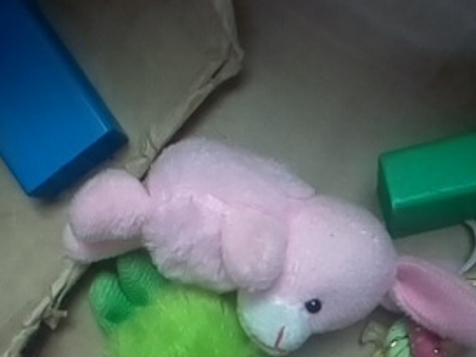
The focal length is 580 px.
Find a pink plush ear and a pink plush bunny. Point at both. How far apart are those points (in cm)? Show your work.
Pink plush ear: at (454, 308), depth ≈ 13.0 cm
Pink plush bunny: at (224, 219), depth ≈ 12.2 cm
Offset across the image ≈ 5.5 cm
Depth offset = 13.0 - 12.2 = 0.8 cm
Distance = √(offset across the image² + depth offset²) = √(5.5² + 0.8²) = 5.6 cm
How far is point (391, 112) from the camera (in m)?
0.157
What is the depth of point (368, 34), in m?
0.155
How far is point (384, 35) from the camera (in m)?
0.154
